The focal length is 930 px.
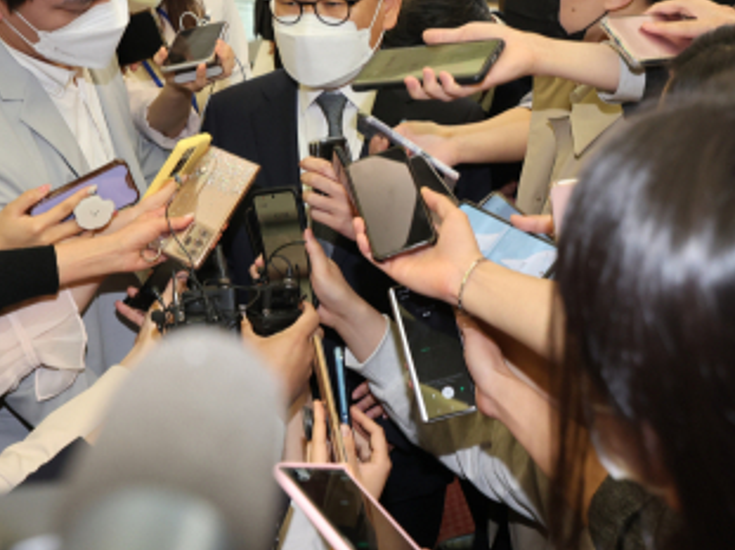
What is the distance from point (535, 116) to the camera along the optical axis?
6.70ft

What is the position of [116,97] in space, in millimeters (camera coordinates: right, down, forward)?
(-579, -410, 2100)

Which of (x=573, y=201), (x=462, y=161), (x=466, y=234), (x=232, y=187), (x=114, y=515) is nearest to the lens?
(x=114, y=515)

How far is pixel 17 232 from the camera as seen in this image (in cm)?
159

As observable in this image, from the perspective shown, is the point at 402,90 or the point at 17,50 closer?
the point at 17,50

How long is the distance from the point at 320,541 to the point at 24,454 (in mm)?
460

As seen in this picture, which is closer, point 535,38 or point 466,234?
point 466,234

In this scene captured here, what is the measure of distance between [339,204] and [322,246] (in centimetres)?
23

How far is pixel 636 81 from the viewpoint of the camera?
69.5 inches

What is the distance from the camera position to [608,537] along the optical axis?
110cm

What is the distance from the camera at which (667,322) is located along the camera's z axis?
0.68 metres

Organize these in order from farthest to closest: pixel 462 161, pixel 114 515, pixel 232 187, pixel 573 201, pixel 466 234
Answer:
1. pixel 462 161
2. pixel 232 187
3. pixel 466 234
4. pixel 573 201
5. pixel 114 515

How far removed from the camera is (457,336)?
1445mm

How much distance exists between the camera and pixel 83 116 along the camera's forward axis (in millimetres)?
1913

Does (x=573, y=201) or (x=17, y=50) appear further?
(x=17, y=50)

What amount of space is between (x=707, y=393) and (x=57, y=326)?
1.28 meters

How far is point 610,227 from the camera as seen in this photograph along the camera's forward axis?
0.69 meters

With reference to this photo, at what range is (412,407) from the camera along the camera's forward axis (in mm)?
1642

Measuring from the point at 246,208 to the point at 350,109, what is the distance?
1.49 feet

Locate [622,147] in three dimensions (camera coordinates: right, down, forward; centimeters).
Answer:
(19, -10, 71)

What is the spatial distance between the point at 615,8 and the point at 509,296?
989 mm

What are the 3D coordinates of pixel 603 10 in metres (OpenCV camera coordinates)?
(0.50, -0.56, 2.00)

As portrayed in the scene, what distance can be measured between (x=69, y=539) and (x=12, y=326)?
1.49 meters
